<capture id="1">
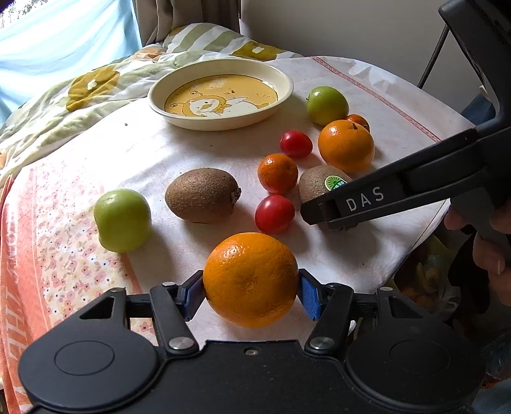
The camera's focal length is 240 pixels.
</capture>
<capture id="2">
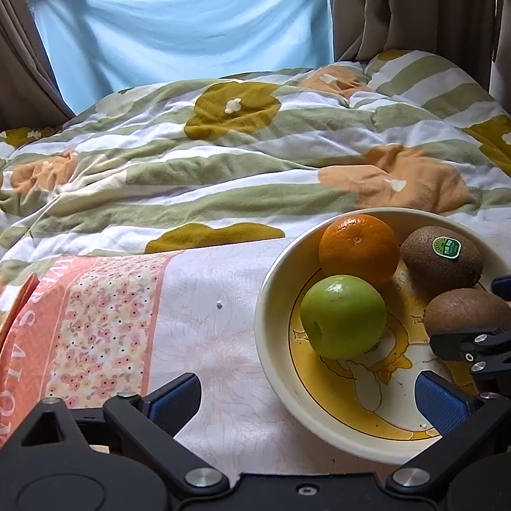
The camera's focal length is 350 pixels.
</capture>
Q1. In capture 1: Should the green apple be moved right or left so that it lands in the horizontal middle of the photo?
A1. Right.

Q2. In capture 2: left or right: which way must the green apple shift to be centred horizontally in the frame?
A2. Left.

